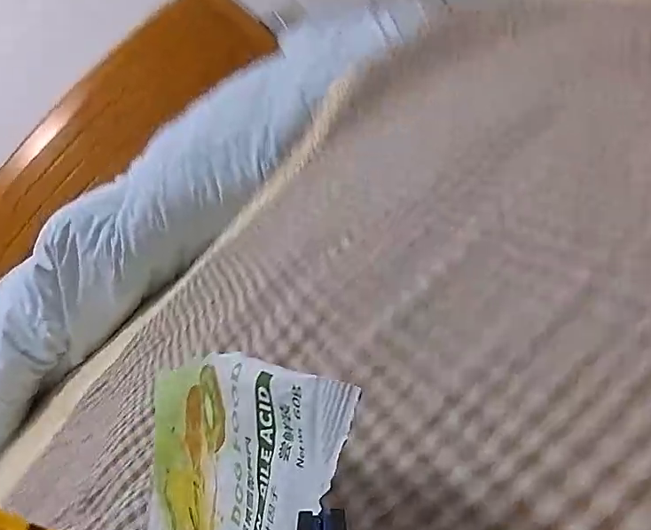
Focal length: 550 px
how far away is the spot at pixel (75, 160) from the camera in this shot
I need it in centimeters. 179.0
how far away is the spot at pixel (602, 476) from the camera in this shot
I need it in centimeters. 13.9
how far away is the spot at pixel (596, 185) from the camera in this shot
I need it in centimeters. 26.4
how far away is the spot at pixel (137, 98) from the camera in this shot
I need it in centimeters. 181.8
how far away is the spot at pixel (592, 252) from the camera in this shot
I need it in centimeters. 22.7
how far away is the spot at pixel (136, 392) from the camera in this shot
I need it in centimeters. 54.3
